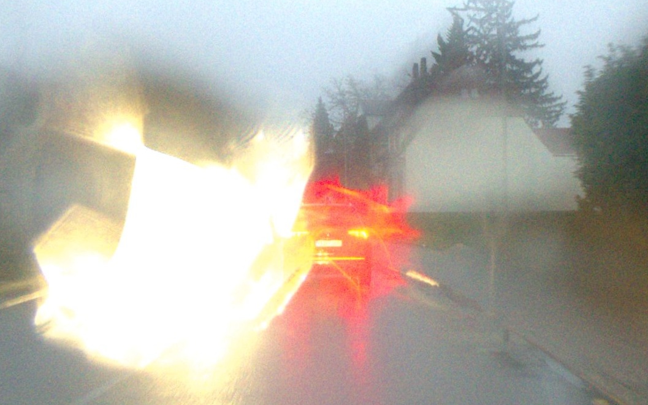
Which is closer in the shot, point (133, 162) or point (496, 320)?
point (496, 320)

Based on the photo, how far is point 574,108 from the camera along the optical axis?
19524 millimetres

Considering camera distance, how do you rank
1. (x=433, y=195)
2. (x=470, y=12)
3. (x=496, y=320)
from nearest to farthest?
(x=496, y=320)
(x=470, y=12)
(x=433, y=195)

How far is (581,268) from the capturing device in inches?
768

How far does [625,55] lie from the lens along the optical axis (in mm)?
16232

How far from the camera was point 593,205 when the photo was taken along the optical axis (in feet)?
65.1

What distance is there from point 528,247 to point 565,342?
12386mm

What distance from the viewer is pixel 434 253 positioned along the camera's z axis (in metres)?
34.4

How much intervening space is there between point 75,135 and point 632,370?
26.2 metres

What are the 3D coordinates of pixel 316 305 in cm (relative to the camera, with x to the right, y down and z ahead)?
(-13, 189, 1914)

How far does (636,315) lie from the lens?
13240 mm

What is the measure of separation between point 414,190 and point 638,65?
4593 cm

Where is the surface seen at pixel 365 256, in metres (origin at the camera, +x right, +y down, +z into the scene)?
(0.81, 1.00, 19.22)

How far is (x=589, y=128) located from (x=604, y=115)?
2.51 meters

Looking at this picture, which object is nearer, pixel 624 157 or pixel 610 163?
pixel 624 157

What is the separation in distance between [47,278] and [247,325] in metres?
10.3

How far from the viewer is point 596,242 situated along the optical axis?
18.0 m

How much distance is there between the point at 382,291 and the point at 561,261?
4503 mm

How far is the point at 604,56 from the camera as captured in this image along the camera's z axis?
16261 mm

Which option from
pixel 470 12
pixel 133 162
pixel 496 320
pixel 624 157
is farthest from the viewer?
pixel 133 162

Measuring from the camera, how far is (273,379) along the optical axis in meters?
9.19

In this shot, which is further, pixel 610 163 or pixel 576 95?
pixel 576 95

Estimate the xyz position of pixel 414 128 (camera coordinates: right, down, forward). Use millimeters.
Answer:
(5806, -4545, 63483)
